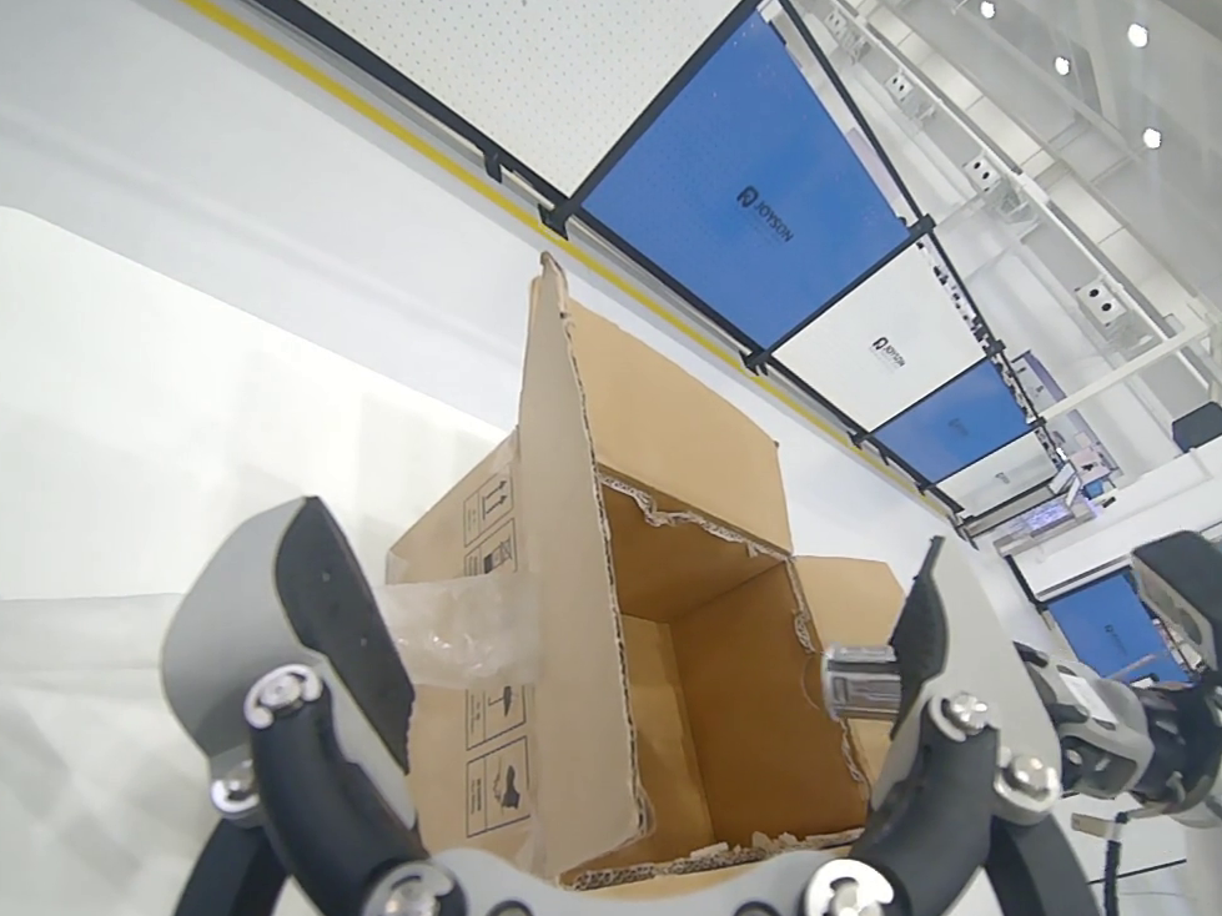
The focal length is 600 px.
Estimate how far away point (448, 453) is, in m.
0.523
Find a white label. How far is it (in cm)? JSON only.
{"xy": [1077, 688], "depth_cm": 30.8}
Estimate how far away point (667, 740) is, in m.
0.529
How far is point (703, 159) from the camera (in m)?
2.343
